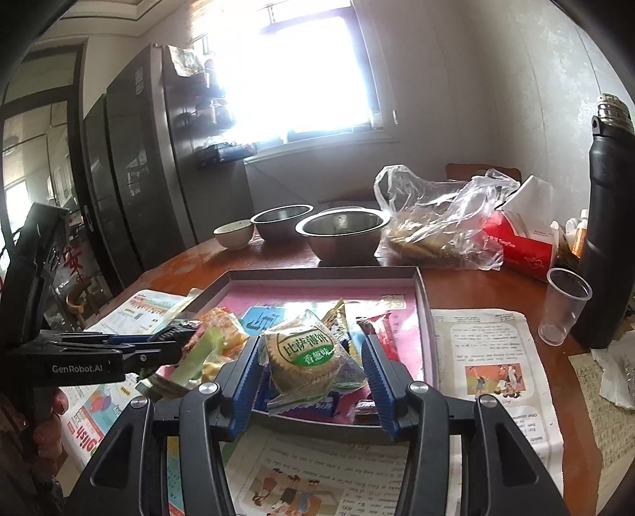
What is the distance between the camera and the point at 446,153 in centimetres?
104.6

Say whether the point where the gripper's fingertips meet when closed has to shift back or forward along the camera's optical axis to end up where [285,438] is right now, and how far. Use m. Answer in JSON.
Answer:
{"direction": "forward", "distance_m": 0.038}

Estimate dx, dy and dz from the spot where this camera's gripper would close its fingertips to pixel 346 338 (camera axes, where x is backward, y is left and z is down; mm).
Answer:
(-85, -27, 18)

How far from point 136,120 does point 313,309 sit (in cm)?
121.2

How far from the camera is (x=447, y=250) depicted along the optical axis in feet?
1.130

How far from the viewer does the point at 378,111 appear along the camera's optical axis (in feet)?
3.529

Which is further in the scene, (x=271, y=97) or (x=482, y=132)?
(x=271, y=97)

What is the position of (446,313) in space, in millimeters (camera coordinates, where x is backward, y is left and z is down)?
(-270, -163, 45)

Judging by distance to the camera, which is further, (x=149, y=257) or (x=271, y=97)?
(x=271, y=97)

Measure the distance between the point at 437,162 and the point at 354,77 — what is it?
678 mm

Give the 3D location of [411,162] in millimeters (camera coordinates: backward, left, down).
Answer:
(-1132, -517, -617)

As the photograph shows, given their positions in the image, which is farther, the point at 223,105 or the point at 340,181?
the point at 340,181

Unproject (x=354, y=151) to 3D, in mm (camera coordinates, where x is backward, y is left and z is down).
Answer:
(-1193, -213, -688)

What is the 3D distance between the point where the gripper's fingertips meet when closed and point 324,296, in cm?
20.3

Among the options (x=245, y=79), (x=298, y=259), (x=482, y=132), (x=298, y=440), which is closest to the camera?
(x=298, y=440)

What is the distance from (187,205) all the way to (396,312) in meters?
1.017

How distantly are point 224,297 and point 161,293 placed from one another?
20.6 centimetres

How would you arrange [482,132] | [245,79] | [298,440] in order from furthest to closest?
[245,79] → [482,132] → [298,440]

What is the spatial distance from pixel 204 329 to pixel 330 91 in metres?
1.434

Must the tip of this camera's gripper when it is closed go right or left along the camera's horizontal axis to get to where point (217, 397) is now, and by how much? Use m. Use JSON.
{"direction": "left", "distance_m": 0.034}

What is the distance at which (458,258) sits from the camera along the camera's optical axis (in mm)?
345

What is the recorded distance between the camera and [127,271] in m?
1.248

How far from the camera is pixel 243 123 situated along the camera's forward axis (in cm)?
117.0

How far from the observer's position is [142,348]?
0.139 m

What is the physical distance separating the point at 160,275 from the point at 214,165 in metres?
0.650

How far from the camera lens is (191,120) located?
2.826ft

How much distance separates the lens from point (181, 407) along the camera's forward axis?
6.1 centimetres
